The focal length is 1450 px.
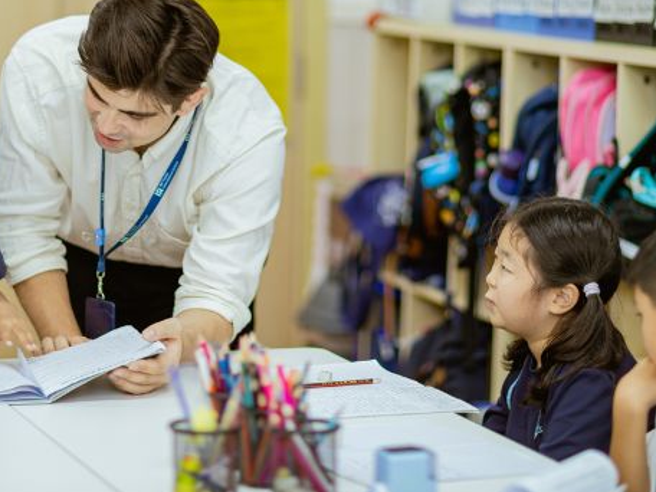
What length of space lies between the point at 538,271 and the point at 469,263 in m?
1.80

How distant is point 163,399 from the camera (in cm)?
229

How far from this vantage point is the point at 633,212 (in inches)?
130

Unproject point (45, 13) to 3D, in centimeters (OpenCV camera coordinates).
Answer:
(-90, -74, 460)

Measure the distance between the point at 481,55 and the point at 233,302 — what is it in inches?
73.2

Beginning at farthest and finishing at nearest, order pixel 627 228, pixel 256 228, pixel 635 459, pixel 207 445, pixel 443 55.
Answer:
pixel 443 55 > pixel 627 228 > pixel 256 228 > pixel 635 459 > pixel 207 445

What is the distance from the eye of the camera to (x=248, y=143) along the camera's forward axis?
8.64 feet

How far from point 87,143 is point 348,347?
8.08 feet

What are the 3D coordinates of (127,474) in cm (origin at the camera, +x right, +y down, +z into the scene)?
(-26, 29, 186)

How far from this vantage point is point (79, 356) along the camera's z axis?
2366 millimetres

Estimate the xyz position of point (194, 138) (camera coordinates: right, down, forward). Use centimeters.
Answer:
(-24, -20, 266)

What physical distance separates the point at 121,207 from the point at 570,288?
34.6 inches

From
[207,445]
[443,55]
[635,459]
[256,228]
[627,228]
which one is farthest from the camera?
[443,55]

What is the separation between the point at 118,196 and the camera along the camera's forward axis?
8.88 feet

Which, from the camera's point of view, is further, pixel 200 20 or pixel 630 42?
pixel 630 42

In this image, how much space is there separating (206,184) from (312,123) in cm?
245

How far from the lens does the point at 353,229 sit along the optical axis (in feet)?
15.5

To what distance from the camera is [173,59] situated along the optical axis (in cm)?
236

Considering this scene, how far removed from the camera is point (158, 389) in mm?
2340

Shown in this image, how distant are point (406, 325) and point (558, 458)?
2477 mm

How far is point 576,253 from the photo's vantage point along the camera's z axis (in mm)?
2335

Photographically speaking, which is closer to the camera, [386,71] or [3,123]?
[3,123]

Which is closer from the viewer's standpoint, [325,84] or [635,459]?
[635,459]
